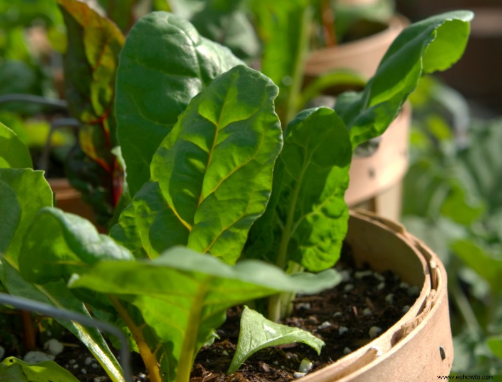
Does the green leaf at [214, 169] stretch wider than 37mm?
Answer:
yes
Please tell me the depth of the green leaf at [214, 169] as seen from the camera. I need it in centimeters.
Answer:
Close to 80.7cm.
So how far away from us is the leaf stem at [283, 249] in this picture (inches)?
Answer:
Somewhere near 36.0in.
